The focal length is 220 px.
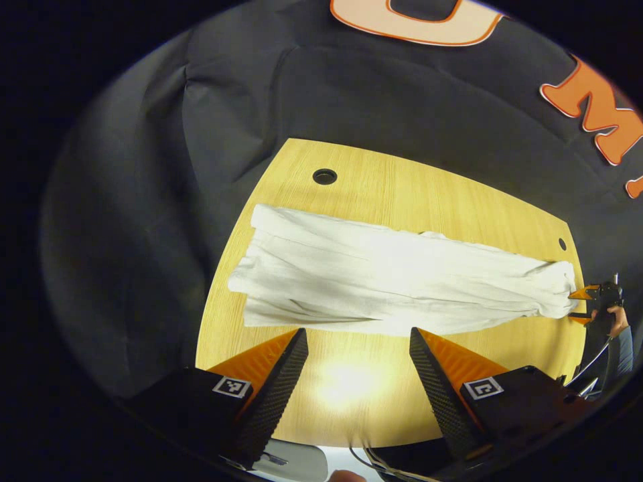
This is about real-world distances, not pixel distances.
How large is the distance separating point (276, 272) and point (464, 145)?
1.704 ft

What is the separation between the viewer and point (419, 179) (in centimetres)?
49.4

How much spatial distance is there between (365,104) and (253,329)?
21.28 inches

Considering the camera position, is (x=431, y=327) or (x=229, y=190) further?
(x=229, y=190)

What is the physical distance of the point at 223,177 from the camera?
0.479m

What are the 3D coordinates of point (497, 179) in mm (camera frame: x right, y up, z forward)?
(508, 214, 441)

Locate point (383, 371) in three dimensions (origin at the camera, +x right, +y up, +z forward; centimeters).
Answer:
(9.1, -24.6, 27.8)

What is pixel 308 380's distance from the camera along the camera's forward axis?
269 millimetres

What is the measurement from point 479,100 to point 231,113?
51.2 cm

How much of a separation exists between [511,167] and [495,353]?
0.539 meters

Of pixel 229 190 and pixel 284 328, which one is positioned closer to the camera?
pixel 284 328

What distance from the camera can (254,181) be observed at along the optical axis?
1.765ft

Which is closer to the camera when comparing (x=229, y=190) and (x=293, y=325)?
(x=293, y=325)

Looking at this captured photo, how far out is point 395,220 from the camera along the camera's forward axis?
42.3cm

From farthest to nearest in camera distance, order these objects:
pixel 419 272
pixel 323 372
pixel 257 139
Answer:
pixel 257 139, pixel 419 272, pixel 323 372

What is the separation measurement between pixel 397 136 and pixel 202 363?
67.5 cm

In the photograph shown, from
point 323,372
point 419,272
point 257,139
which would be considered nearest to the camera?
point 323,372

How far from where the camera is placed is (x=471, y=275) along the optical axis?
0.356 metres

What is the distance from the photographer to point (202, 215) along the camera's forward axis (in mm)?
550

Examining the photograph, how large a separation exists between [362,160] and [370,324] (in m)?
0.447

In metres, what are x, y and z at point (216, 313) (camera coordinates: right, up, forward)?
(-0.184, -0.136, 0.314)

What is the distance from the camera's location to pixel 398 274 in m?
0.359

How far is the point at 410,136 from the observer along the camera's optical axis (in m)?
0.423
